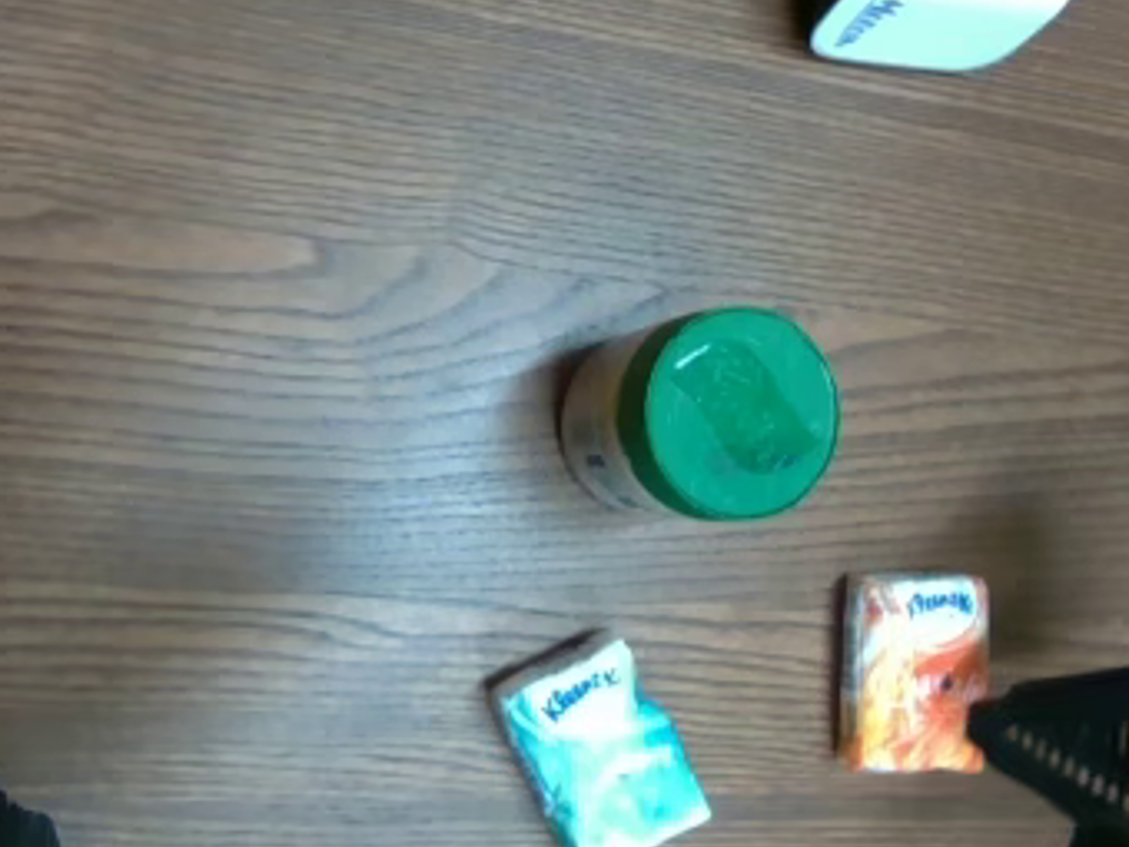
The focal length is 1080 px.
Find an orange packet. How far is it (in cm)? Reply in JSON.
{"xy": [918, 616], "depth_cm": 40.7}
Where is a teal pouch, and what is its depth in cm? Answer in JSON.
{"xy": [592, 735], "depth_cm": 36.9}
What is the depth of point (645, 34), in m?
0.41
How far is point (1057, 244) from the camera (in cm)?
46.1
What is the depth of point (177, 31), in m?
0.36
